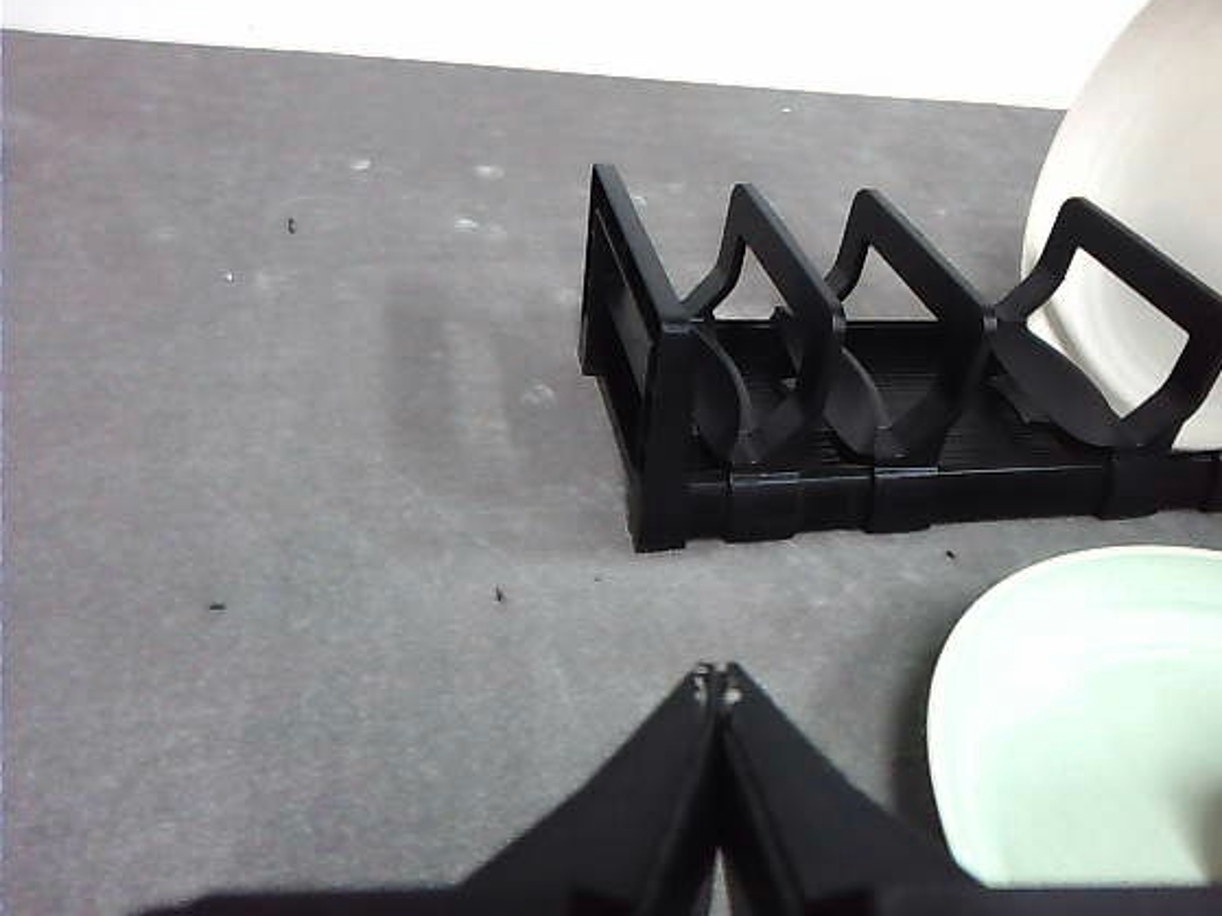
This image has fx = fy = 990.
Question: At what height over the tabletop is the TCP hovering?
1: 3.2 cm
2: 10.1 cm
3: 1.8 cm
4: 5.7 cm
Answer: 2: 10.1 cm

